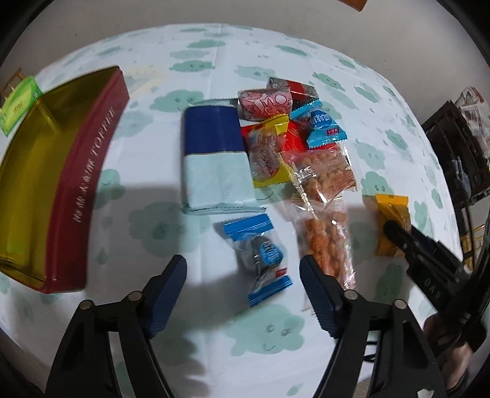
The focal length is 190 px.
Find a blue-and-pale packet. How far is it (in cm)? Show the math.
Location: (254, 237)
Endpoints: (242, 264), (284, 249)
Size in the image = sqrt((284 - 242)**2 + (264 - 249)**2) = 45 px
True size ~ 3.2 cm
Distance = focal length * true size / size in the image = 190 * 3.2 / 45 = 13.5 cm
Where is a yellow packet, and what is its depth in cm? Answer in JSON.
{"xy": [392, 206], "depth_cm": 16.2}
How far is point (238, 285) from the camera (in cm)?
13.5
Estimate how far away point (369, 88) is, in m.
0.307
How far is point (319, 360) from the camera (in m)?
0.120
